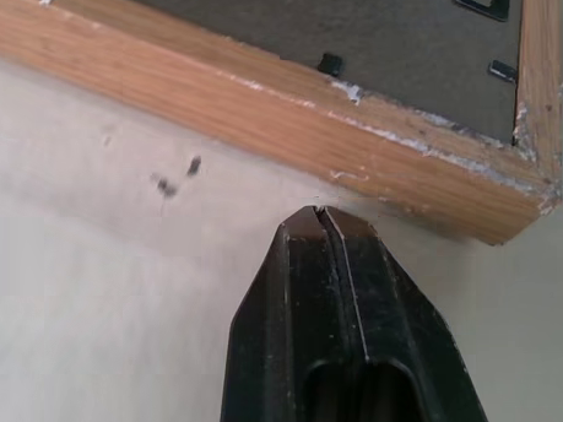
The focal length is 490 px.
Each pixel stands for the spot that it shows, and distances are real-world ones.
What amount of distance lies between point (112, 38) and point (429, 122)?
63 millimetres

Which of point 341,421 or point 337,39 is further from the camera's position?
point 337,39

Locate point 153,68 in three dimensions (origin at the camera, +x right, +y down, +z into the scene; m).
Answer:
(-0.025, -0.028, 0.093)

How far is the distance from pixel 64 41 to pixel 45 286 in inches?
1.91

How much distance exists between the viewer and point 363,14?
0.357 feet

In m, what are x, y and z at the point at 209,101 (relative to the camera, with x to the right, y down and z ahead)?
(-0.014, -0.022, 0.096)

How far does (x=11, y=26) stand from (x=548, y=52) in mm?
120

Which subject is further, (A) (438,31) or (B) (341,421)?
(A) (438,31)

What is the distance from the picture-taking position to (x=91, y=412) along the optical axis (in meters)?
0.083

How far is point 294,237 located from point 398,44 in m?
0.055

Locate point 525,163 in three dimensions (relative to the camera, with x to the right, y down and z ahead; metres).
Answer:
(0.047, -0.009, 0.092)

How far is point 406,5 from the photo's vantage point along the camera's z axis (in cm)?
11.3

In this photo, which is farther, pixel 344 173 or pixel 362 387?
pixel 344 173

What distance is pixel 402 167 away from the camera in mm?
94

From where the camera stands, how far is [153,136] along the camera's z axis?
0.356 ft

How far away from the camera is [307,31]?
4.02 inches

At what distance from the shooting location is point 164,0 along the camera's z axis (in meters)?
0.097

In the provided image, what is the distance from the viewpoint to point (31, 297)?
0.090 m

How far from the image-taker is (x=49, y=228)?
9.6 centimetres

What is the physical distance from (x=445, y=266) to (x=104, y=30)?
3.35 inches

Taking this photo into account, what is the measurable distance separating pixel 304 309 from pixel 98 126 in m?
0.069
